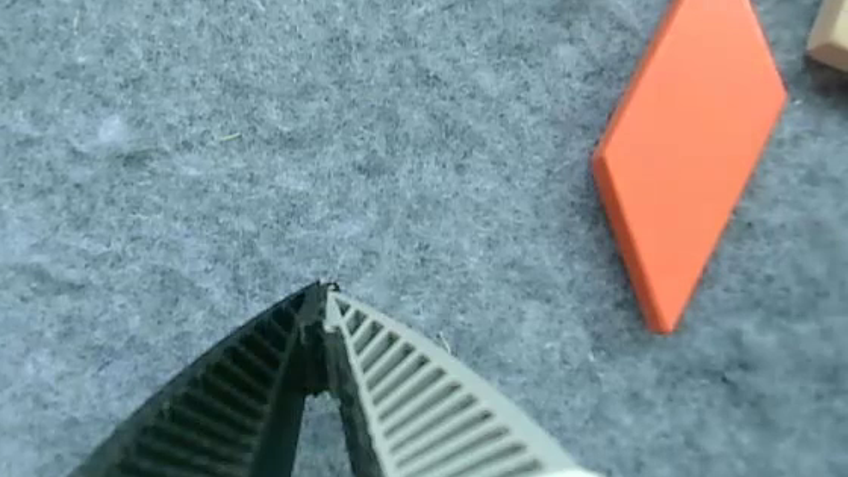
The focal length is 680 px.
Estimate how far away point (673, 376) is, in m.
0.129
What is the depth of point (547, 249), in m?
0.133
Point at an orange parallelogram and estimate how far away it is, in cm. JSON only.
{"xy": [694, 129], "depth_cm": 12.4}
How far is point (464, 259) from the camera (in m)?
0.133
